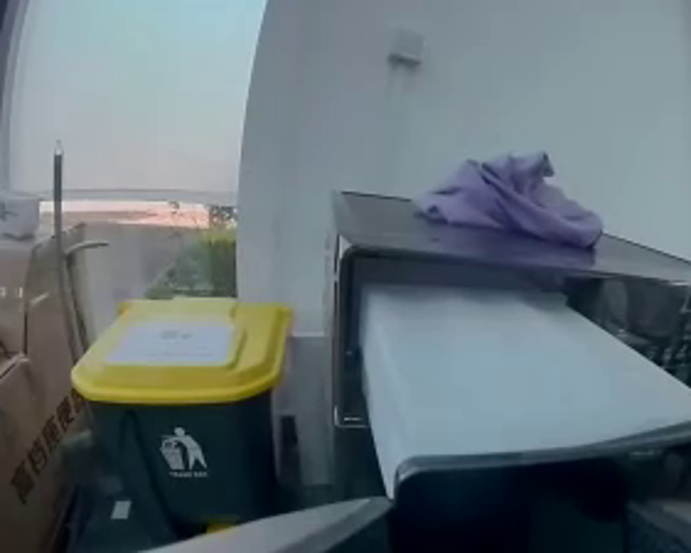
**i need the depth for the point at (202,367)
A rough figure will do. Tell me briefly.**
In this image, the depth of the point at (202,367) is roughly 64 centimeters.

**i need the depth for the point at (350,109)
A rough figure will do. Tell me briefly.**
In this image, the depth of the point at (350,109) is roughly 96 centimeters.

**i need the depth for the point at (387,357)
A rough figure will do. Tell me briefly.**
In this image, the depth of the point at (387,357) is roughly 15 centimeters.

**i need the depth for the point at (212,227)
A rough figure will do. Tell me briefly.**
In this image, the depth of the point at (212,227) is roughly 126 centimeters.

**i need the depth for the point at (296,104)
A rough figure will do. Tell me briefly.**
In this image, the depth of the point at (296,104) is roughly 94 centimeters.

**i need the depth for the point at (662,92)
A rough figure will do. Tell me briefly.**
In this image, the depth of the point at (662,92) is roughly 102 centimeters.

